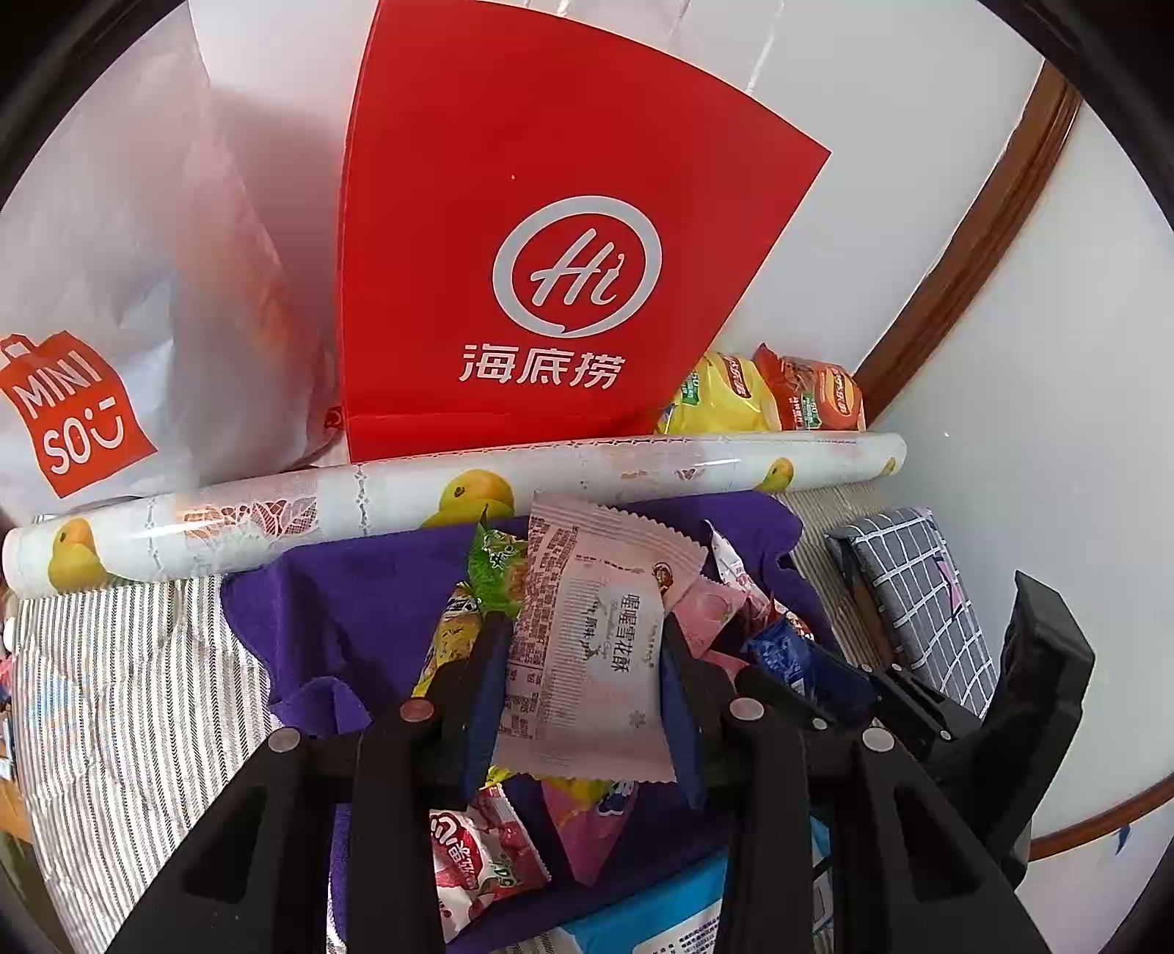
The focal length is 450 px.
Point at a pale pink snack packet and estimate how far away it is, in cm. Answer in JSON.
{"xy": [595, 639], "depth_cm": 10.4}
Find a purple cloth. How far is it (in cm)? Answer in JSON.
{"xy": [353, 610], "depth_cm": 21.3}
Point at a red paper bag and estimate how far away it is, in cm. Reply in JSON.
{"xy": [544, 250], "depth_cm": 18.1}
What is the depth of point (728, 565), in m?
0.288
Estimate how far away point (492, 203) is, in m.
0.153
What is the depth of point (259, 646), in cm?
18.4
